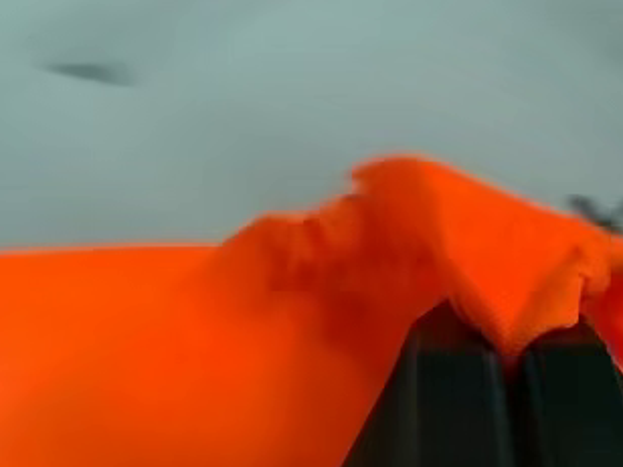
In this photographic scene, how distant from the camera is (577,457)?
0.061 meters

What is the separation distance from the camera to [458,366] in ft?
0.230

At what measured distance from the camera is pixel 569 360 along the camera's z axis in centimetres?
7.0

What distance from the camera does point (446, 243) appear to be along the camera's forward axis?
0.302 ft

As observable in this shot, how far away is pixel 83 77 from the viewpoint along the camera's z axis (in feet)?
0.932

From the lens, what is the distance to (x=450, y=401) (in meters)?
0.067

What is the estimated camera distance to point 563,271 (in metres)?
0.083

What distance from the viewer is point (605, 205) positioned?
241 mm

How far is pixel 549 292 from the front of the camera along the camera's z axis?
80 millimetres
